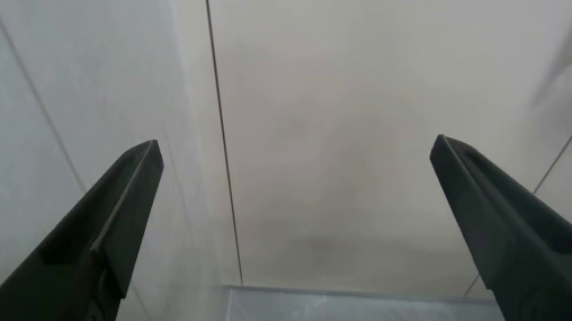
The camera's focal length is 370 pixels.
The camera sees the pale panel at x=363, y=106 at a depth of 38 centimetres.
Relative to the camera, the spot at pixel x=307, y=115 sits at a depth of 39 centimetres.
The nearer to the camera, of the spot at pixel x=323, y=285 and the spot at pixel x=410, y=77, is the spot at pixel x=410, y=77.
